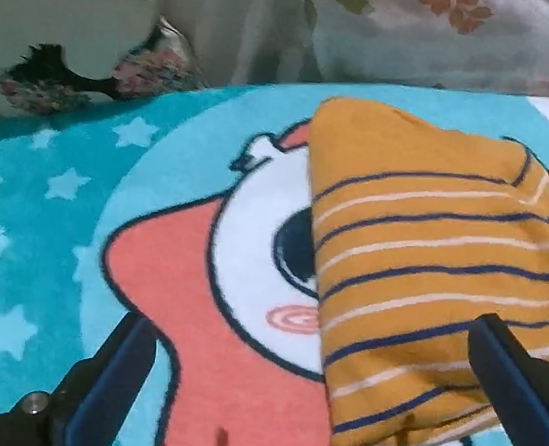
Q1. From the camera's viewpoint, is point x=185, y=65 closer in than point x=335, y=245? True or false?
A1. false

Q2. Depth-wise, which is further back, point x=163, y=422 or point x=105, y=17?
A2. point x=105, y=17

Q3. Would you say point x=425, y=195 sits under 14in away from the camera? True or false?
A3. true

Q4. What is the distance between the camera and point x=186, y=57? Give it in inches.
A4. 19.1

Q5. Point x=296, y=116 — depth? Give it in inches.
A5. 16.8

